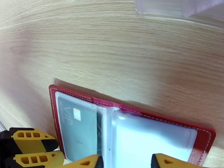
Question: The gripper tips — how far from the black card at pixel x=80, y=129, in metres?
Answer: 0.066 metres

